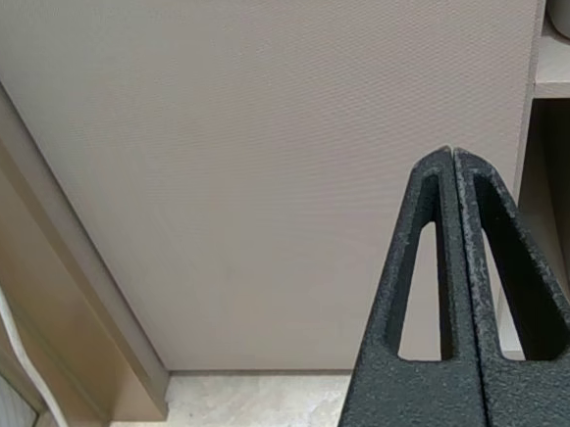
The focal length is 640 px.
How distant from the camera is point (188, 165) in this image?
1.892 feet

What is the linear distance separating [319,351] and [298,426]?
0.10 m

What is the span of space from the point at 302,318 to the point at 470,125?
1.080 ft

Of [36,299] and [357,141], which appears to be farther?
[36,299]

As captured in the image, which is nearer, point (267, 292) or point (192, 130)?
point (192, 130)

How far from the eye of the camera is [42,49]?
1.647 ft

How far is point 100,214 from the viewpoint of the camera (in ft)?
2.11

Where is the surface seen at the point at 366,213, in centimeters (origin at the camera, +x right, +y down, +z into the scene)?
(7.6, 0.0, 59.7)

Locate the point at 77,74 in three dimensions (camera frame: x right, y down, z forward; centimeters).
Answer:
(-15.4, -10.6, 51.7)

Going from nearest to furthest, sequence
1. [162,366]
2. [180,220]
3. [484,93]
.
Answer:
1. [484,93]
2. [180,220]
3. [162,366]

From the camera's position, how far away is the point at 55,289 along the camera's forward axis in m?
0.68

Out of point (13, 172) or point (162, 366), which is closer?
point (13, 172)

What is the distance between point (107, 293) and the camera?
2.348 feet

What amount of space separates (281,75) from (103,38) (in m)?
0.13

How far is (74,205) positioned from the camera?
25.02 inches

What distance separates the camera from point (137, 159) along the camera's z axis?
1.896 ft

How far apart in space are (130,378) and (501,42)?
57.6 cm

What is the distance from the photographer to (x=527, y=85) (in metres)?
0.47

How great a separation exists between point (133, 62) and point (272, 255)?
0.794ft

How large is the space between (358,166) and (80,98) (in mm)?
225

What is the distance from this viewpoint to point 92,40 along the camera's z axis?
491mm

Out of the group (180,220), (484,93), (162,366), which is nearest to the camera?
(484,93)

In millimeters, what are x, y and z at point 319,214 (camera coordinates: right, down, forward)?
(33, 1, 604)
